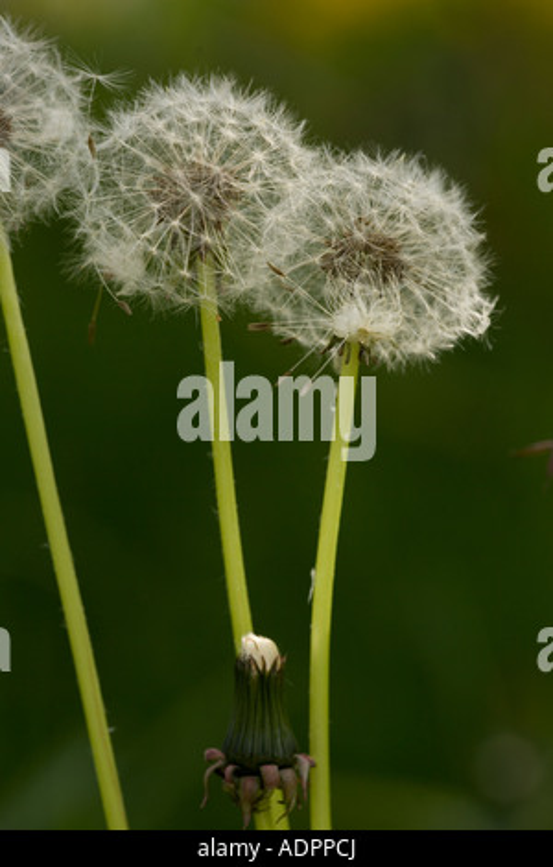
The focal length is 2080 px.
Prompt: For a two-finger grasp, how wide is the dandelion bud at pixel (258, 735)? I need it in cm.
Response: 1.4 centimeters

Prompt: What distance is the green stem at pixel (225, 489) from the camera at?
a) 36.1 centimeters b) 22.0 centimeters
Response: a

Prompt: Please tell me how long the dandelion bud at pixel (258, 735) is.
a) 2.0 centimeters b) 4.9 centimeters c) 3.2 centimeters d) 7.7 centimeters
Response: c

